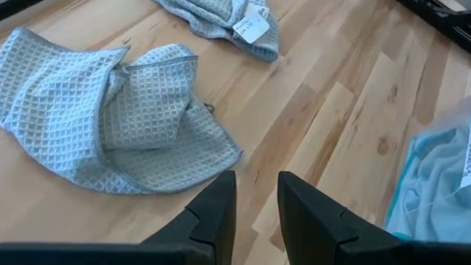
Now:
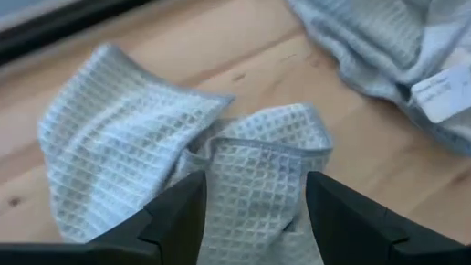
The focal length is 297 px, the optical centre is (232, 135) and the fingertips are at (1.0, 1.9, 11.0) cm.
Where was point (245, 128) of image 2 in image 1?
[143, 60]
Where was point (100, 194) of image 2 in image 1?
[56, 119]
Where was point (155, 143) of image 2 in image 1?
[87, 77]
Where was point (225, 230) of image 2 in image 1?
[152, 115]
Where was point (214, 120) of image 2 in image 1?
[122, 57]
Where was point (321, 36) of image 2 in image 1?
[173, 8]
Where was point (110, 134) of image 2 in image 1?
[49, 82]
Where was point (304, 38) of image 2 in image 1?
[162, 11]
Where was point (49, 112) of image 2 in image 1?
out of view
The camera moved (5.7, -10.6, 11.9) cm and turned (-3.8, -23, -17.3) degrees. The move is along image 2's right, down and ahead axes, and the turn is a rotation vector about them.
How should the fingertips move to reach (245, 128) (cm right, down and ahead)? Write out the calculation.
In image 1: (143, 60)
Lens distortion: small
Without the rotation = (143, 60) rotated by (3.8, 23, 17.3) degrees = (292, 35)
Shift in y = 35 - 128 = -93 px
Pixels from centre = 35 - 135 = -100 px
Depth = (focal length * move down - pixels from centre * move ahead) / shift = (297 * (-10.6) - (-100) * 11.9) / (-93) = (-3148.2 - (-1190)) / (-93) = -1958.2 / (-93) = 21.1 cm
Right of the camera = (x - centre x) * depth / focal length = (245 - 232) * 21.1 / 297 = 0.9 cm
Down from the camera = (y - centre y) * depth / focal length = (128 - 135) * 21.1 / 297 = -0.5 cm
From the fingertips = (right, down, depth) - fingertips = (0.9, -0.5, 21.1) - (1.0, 1.9, 11.0) = (-0.1, -2.4, 10.1) cm
Would the fingertips close on that exact spot? no
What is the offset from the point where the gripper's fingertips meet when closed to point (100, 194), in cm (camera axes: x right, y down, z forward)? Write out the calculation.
In image 1: (56, 119)
Lens distortion: small
Without the rotation = (56, 119) rotated by (3.8, 23, 17.3) degrees = (203, 74)
Shift in y = 74 - 194 = -120 px
Pixels from centre = 74 - 135 = -61 px
Depth = (focal length * move down - pixels from centre * move ahead) / shift = (297 * (-10.6) - (-61) * 11.9) / (-120) = (-3148.2 - (-725.9)) / (-120) = -2422.3 / (-120) = 20.2 cm
Right of the camera = (x - centre x) * depth / focal length = (100 - 232) * 20.2 / 297 = -9.0 cm
Down from the camera = (y - centre y) * depth / focal length = (194 - 135) * 20.2 / 297 = 4.0 cm
From the fingertips = (right, down, depth) - fingertips = (-9.0, 4.0, 20.2) - (1.0, 1.9, 11.0) = (-10.0, 2.1, 9.2) cm
Would the fingertips close on that exact spot? no
